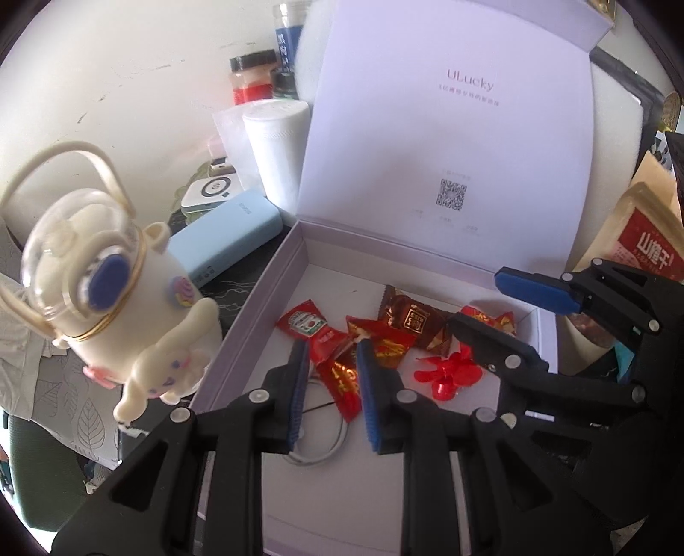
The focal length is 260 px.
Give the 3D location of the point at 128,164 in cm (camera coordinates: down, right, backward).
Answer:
(-20.4, -38.1, -34.7)

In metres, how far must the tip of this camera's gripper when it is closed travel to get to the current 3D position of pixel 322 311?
0.091

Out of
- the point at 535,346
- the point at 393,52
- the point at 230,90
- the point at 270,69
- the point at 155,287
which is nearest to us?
the point at 155,287

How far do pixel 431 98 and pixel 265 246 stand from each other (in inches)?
8.24

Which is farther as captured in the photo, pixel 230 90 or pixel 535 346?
pixel 230 90

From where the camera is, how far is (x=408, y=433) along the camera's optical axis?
65mm

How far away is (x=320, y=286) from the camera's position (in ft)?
0.768

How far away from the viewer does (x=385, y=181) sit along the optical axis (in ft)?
0.573

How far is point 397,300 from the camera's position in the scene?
0.671 feet

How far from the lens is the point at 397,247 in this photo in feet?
0.628

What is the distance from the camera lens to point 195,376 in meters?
0.133

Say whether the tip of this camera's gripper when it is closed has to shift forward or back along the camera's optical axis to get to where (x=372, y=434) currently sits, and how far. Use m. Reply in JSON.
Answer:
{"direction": "back", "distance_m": 0.059}

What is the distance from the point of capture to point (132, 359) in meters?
0.104

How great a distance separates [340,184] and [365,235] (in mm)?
43

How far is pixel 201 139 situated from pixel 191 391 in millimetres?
382

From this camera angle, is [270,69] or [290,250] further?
[270,69]

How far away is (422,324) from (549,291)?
10.9cm

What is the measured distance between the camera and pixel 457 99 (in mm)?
137

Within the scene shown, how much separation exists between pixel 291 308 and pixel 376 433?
16.2 cm

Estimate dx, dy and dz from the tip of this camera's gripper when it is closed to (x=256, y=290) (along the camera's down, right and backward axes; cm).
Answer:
(-2.4, -5.2, -4.3)

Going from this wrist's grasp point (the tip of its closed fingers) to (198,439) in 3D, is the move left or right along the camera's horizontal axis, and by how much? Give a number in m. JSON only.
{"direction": "left", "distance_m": 0.040}

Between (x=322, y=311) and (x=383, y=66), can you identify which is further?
(x=322, y=311)

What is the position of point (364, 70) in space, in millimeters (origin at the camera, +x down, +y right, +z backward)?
(-149, 23, -149)

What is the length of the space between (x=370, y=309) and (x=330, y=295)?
3.7 centimetres

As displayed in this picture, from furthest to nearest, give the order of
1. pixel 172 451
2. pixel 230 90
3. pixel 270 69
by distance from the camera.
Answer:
pixel 230 90 > pixel 270 69 > pixel 172 451

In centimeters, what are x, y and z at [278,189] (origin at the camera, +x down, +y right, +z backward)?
(-8.3, -5.3, -24.2)

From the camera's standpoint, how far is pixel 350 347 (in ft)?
0.560
